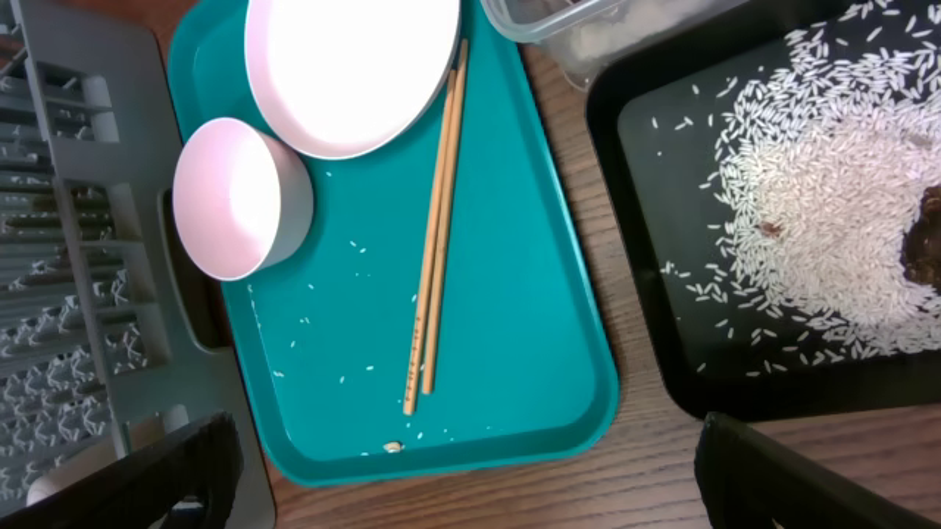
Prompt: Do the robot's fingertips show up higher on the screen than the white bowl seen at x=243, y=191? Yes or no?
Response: No

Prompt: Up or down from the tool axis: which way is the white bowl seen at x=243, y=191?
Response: Down

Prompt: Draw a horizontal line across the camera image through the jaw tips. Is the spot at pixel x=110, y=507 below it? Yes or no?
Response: Yes

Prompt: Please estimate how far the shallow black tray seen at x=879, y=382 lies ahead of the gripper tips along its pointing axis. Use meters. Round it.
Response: Roughly 0.11m

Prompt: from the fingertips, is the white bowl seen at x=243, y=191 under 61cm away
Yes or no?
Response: Yes

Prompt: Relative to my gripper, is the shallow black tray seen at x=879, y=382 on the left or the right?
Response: Right

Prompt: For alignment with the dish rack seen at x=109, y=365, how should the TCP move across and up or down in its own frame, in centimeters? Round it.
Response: Left by 26cm, down by 14cm

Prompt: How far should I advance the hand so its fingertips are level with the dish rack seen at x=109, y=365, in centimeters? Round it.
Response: Roughly 21cm

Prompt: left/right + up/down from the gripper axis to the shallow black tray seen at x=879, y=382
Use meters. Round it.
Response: Right by 0.20m, down by 0.07m

